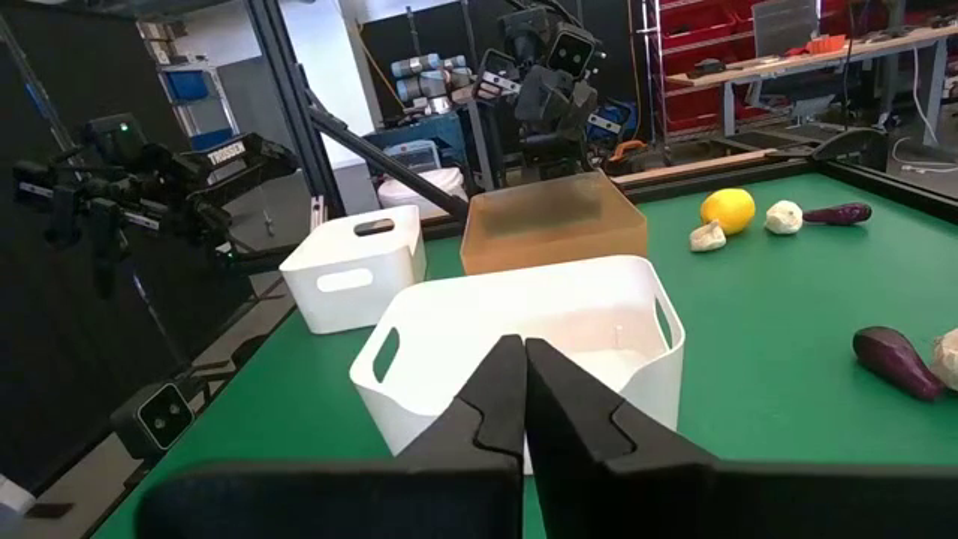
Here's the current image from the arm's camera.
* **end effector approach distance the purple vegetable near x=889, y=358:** 0.17 m.
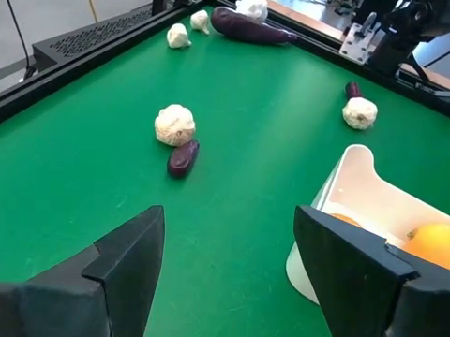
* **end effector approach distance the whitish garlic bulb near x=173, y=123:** 0.23 m.
